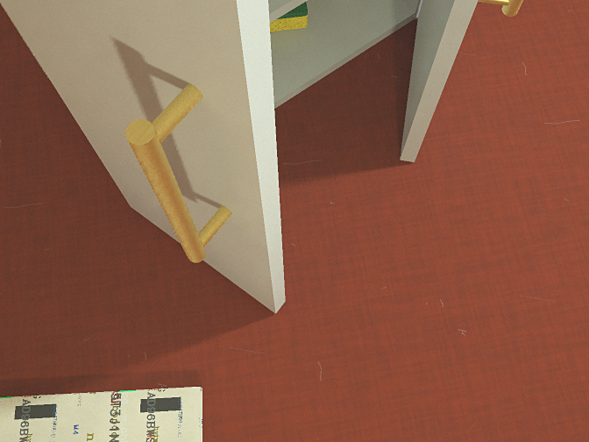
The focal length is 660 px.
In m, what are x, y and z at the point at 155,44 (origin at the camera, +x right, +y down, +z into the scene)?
(-0.053, -0.067, 0.252)

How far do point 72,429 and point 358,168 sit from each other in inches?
13.19

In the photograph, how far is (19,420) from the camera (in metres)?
0.530

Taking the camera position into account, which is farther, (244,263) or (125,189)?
(125,189)

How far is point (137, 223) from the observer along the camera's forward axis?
60.5cm

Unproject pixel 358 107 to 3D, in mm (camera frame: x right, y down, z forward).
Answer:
(63, -112, 647)

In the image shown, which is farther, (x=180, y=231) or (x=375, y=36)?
(x=375, y=36)

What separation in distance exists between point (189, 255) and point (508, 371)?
1.061ft

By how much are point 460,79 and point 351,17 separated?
0.128 metres

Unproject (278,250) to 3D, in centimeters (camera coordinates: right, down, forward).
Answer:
(-1.1, 1.9, 42.9)

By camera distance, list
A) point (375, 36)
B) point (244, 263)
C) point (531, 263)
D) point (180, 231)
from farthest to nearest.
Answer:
1. point (375, 36)
2. point (531, 263)
3. point (244, 263)
4. point (180, 231)

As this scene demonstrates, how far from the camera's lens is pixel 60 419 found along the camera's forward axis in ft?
1.740

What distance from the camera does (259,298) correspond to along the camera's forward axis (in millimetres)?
564

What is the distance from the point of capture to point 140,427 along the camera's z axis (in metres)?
0.528

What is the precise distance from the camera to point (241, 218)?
1.255ft

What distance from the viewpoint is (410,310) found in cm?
57.6

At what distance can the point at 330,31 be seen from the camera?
66.5cm

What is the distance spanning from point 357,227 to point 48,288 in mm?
280

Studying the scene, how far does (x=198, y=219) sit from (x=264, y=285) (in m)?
0.078

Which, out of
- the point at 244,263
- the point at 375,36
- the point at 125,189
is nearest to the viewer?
the point at 244,263

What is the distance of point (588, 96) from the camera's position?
0.652m

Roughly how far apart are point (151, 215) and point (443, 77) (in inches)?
10.67

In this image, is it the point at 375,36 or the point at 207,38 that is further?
the point at 375,36
